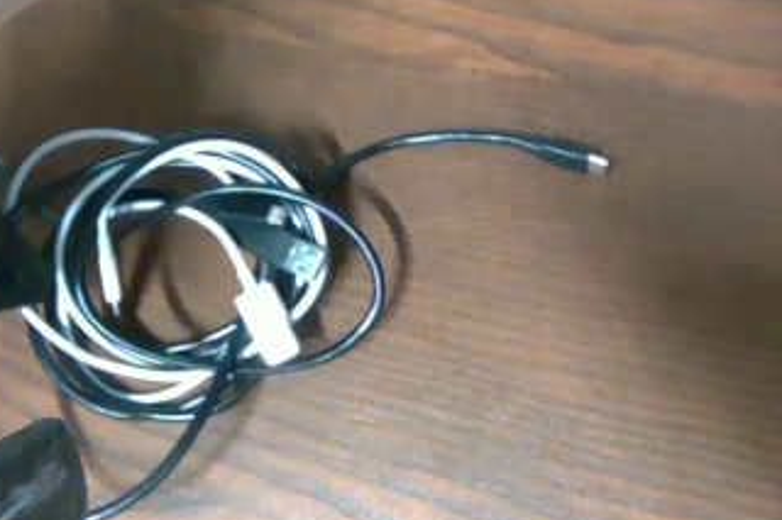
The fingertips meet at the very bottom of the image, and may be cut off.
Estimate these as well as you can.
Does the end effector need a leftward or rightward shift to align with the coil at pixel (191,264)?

I'm going with left.

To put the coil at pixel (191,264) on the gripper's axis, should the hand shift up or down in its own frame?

Shift down.

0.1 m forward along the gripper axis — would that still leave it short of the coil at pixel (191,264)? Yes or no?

yes

